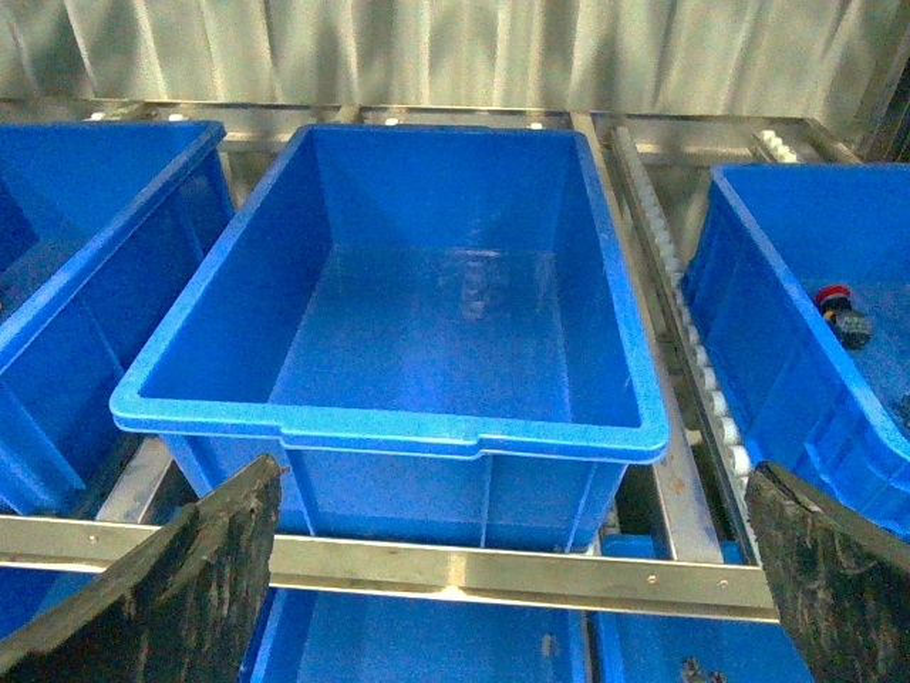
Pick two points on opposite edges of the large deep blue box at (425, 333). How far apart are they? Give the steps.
True span ~ 35.7 cm
Edges: (165, 321), (648, 345)
Span in the image = sqrt((648 - 165)**2 + (345 - 321)**2) = 484 px
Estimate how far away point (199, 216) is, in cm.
67.7
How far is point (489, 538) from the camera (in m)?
0.447
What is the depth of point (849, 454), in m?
0.405
